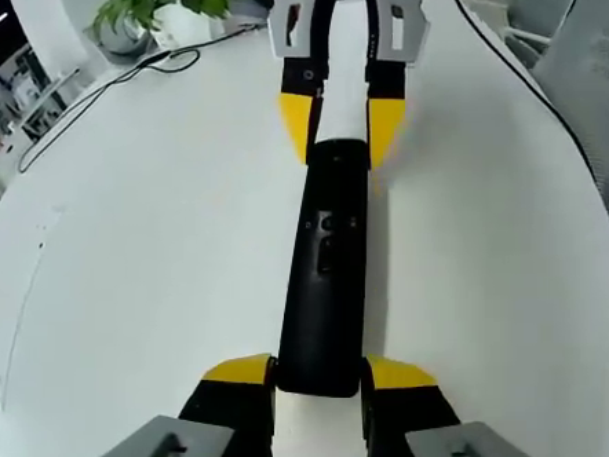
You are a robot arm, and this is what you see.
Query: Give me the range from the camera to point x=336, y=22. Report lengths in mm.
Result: 412 mm.
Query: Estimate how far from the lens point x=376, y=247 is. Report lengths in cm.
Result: 17.6 cm.
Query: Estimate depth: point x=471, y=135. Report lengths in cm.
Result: 20.6 cm.
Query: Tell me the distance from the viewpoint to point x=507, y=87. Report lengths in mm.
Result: 232 mm.
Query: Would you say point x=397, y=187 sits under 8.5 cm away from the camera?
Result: No.
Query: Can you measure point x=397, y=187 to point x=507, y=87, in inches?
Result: 7.9 in.
